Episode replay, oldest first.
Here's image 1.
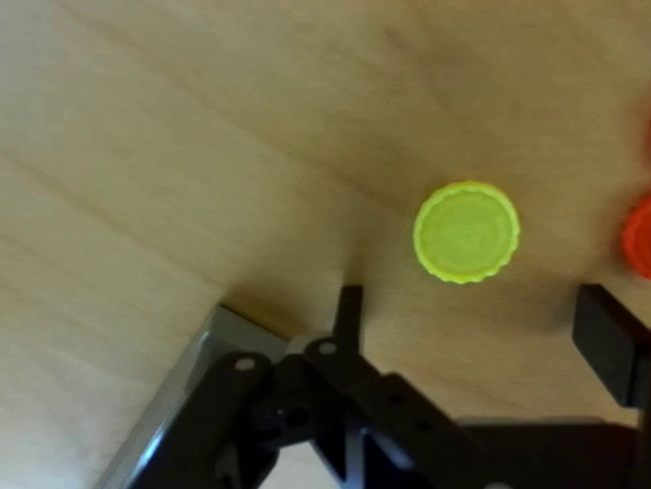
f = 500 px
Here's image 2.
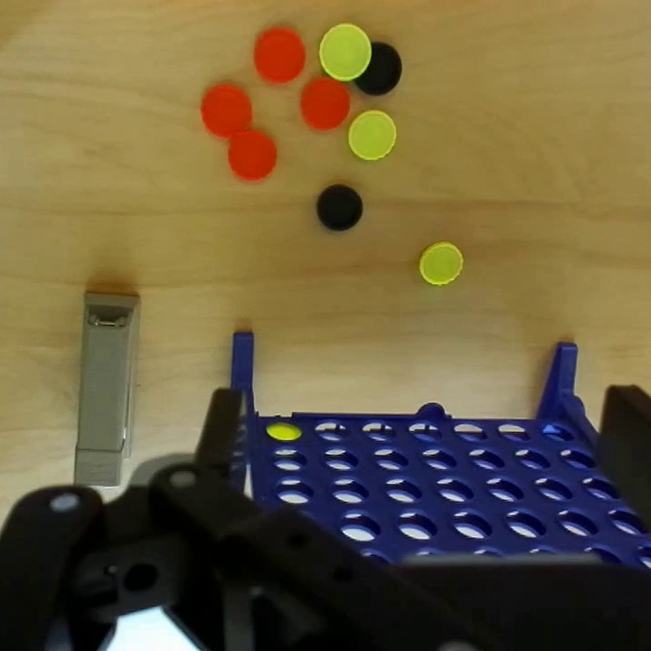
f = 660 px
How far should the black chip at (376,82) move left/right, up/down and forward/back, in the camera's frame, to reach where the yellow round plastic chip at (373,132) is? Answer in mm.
left 1 mm, down 27 mm, forward 16 mm
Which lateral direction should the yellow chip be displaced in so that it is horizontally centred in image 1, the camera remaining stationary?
left
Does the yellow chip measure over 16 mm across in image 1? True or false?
true
